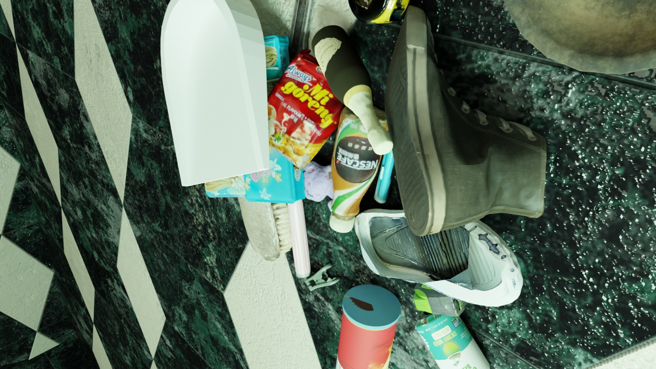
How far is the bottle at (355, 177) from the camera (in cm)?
59.0
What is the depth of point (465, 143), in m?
0.409
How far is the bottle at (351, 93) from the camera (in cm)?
51.4
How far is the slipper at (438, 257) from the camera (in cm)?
54.8
